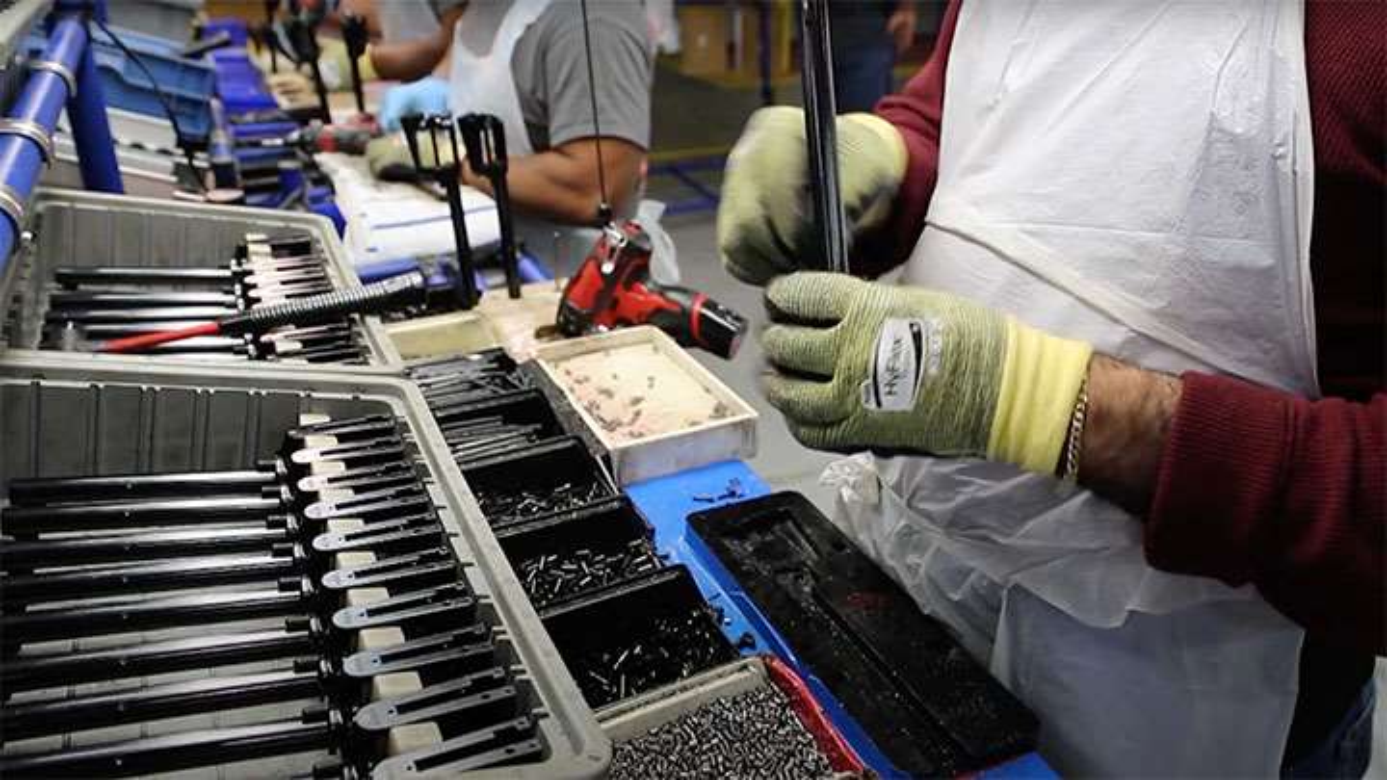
Let me know the depth of the black plastic parts bin seen at x=638, y=636. Measure in cm. Leave out the unit. -> 81.0
I want to know how far the yellow-green work glove seen at x=915, y=370 is from the black plastic parts bin seen at x=638, y=636. Measure in cm. Leave out the unit. -> 29.0
What's the actual width across the yellow-green work glove seen at x=915, y=370, in cm? Leave out the unit. -> 9.2
How long is the gold bracelet physically, in cm? Leave out the unit. -> 5.9
